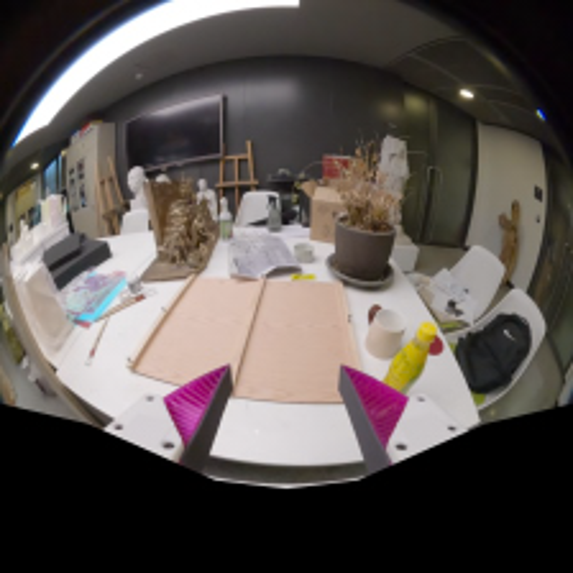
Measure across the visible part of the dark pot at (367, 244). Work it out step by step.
True span ≈ 19.1 cm
Edge pixels: (335, 245), (388, 258)
Apparent span = √((388 − 335)² + (258 − 245)²) = 55 px
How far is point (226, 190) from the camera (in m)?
2.596
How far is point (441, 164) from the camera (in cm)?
243.6
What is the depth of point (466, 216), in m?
2.865
